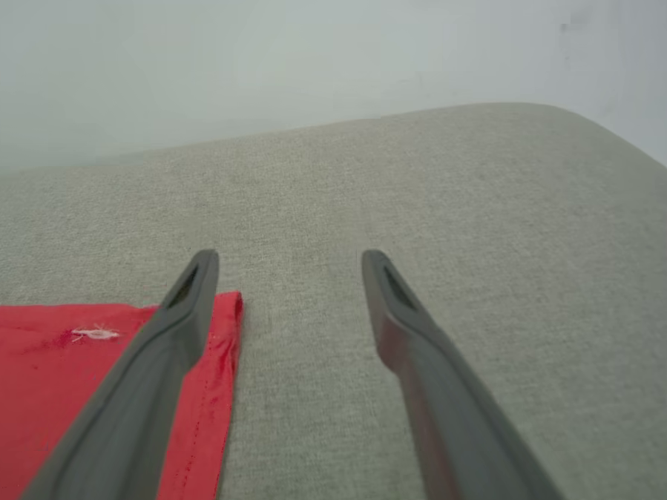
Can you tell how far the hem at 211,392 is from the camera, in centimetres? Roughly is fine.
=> Roughly 16 cm.
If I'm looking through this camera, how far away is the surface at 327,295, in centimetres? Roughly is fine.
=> 20 cm or so.
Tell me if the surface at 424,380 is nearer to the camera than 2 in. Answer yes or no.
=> No.
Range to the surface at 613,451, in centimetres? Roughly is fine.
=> Maybe 15 cm.
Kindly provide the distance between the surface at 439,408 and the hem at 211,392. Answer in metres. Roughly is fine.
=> About 0.12 m, straight-line.
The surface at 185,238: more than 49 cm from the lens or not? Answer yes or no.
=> No.
